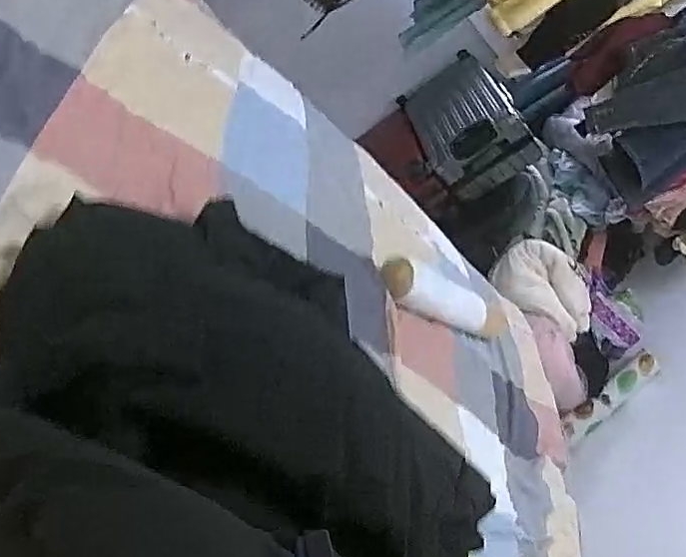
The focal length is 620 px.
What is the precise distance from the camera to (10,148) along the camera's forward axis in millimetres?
519

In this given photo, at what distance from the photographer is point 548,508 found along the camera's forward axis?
111.7 centimetres

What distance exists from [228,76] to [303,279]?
480mm

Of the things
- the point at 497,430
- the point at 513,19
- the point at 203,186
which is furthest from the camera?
the point at 513,19

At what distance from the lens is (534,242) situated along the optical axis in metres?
2.373

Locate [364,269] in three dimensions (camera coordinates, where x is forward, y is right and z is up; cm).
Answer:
(99.6, 3.6, 1.6)

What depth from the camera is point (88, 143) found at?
2.042 ft

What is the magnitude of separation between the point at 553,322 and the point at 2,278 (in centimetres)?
209.8

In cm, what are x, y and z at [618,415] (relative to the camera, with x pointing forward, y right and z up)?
(222.6, 110.7, -49.7)

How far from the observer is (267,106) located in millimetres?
1060

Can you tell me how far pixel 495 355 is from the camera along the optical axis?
132.3cm

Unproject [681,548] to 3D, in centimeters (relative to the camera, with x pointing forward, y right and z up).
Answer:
(174.4, 120.7, -85.7)

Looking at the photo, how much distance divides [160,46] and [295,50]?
183.2 cm

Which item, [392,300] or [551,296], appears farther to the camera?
[551,296]

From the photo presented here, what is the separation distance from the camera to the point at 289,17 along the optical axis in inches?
97.32

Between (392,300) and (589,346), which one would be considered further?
(589,346)

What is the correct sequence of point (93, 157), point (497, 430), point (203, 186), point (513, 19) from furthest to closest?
point (513, 19) → point (497, 430) → point (203, 186) → point (93, 157)

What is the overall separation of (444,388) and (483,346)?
30.3cm

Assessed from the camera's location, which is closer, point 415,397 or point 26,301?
point 26,301

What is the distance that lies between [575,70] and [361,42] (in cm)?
96.4

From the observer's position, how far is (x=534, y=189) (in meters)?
2.411

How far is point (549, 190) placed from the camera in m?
2.466

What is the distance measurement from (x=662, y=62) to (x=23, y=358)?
2.022 metres
